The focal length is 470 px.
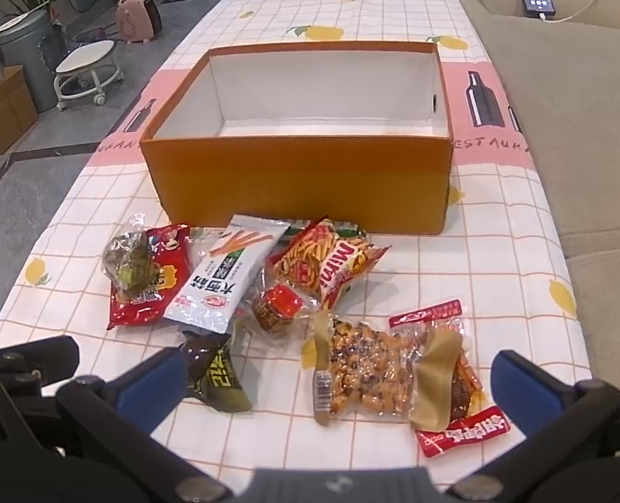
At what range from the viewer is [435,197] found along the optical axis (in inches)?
16.62

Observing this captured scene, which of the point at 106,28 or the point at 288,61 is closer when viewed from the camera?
the point at 288,61

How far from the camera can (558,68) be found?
68.8 cm

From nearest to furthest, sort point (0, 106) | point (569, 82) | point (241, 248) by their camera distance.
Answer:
point (241, 248), point (569, 82), point (0, 106)

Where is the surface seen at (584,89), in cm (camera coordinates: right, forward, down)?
(43.8, 63.5, -26.2)

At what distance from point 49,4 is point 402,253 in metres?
2.011

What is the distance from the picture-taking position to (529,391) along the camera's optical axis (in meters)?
0.102

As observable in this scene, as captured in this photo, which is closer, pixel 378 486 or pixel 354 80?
pixel 378 486

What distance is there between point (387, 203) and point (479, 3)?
83.4cm

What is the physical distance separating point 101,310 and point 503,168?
1.530 feet

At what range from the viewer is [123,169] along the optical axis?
1.949ft

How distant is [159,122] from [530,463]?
47.5 centimetres

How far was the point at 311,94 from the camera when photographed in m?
0.590

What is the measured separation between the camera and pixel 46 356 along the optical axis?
165 millimetres

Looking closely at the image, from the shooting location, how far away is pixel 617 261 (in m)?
0.420

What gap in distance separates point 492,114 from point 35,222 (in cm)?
120.3

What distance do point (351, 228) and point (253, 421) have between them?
0.203m

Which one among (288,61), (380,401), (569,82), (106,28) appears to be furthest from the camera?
(106,28)

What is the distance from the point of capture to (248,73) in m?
0.581

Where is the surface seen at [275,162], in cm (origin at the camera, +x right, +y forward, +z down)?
(-3.1, 42.0, -8.0)

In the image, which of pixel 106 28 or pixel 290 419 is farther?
pixel 106 28

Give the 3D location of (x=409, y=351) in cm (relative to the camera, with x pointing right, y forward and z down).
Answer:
(7.5, 35.0, 7.7)

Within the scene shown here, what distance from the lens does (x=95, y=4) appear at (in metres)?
2.558
